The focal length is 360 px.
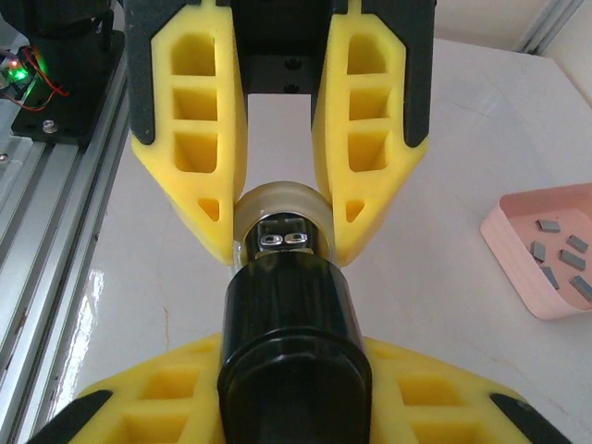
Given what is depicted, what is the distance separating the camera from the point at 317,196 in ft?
0.33

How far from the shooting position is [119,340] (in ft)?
0.88

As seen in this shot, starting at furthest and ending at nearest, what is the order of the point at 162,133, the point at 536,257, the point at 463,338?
the point at 536,257 > the point at 463,338 > the point at 162,133

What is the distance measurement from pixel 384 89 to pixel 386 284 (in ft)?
0.89

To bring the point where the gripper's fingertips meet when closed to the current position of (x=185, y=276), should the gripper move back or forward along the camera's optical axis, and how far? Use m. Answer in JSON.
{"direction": "forward", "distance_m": 0.213}

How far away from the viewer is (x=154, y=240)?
1.053ft

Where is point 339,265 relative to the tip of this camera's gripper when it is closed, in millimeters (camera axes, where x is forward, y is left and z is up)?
(6, -11, 22)

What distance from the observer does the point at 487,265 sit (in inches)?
14.79

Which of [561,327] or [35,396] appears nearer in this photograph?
[35,396]

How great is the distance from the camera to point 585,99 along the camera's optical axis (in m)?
0.63

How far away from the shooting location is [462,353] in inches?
12.38

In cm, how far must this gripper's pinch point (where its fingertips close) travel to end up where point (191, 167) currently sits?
5.7

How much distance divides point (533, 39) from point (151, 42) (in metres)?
0.88

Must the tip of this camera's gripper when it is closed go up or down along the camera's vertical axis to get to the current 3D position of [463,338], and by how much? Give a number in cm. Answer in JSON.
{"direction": "down", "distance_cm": 7.0}

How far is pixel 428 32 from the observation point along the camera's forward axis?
3.61 inches

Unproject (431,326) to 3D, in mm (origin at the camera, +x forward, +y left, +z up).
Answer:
(323, -123, -93)

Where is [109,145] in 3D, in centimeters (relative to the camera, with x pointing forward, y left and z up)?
(37.2, 19.0, 7.9)

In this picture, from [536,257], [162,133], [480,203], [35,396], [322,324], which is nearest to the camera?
[322,324]

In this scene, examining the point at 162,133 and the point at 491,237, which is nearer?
the point at 162,133

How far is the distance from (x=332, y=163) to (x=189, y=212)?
38 mm

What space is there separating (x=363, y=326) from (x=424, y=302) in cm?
6.7

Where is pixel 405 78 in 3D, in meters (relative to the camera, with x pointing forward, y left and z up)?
(0.093, -0.029, 0.037)

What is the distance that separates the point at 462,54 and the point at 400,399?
2.333 feet

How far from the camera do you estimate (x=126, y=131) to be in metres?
0.39

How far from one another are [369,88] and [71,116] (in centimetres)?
37.9

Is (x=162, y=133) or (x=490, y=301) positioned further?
(x=490, y=301)

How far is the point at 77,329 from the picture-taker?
0.27 m
